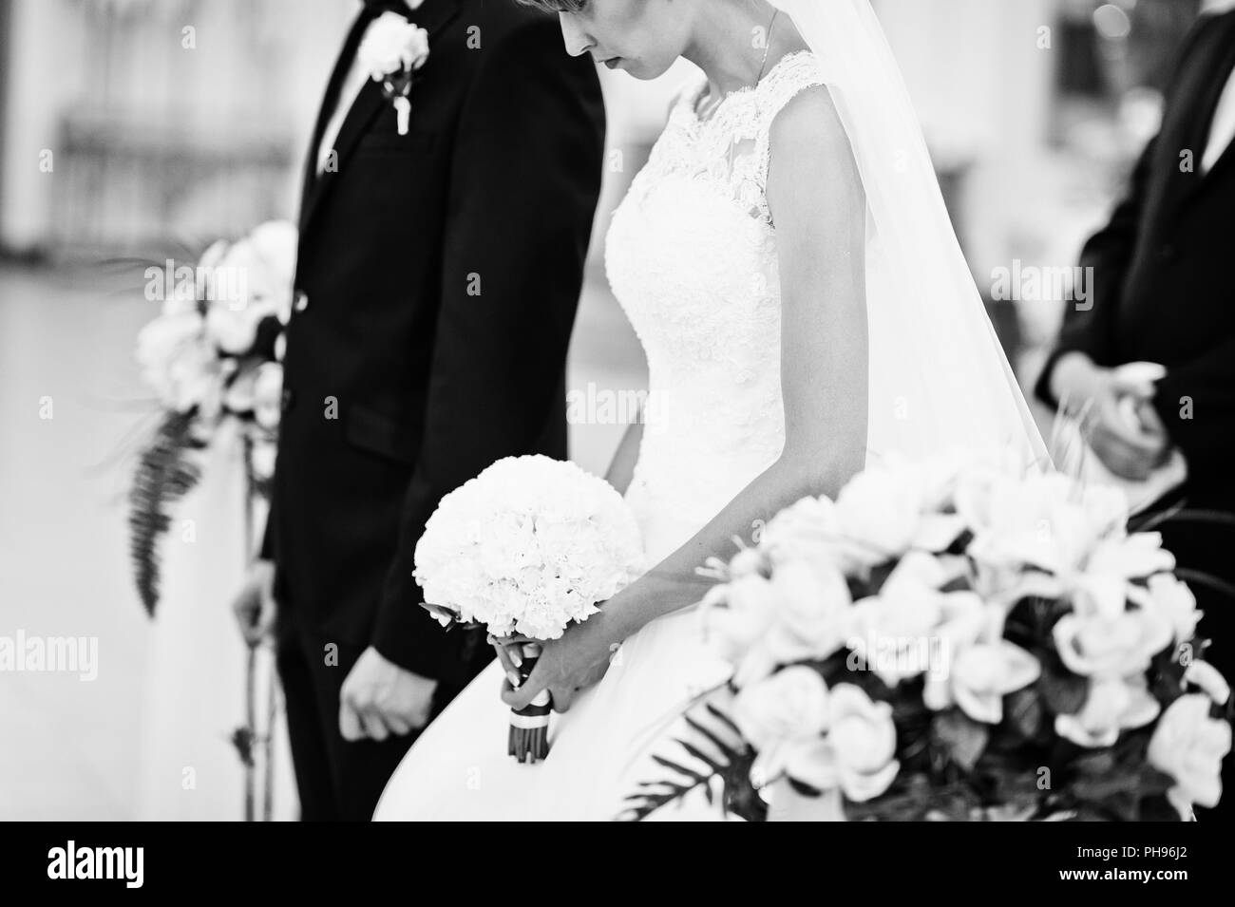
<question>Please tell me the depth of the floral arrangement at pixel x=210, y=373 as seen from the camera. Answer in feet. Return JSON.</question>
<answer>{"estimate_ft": 7.6}</answer>
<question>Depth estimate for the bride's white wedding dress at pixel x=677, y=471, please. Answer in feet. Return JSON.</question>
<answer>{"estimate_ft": 6.5}</answer>
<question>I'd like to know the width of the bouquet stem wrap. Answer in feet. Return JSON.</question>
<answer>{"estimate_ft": 0.1}</answer>
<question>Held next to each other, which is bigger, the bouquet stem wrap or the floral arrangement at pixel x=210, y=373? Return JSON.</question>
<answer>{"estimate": "floral arrangement"}</answer>
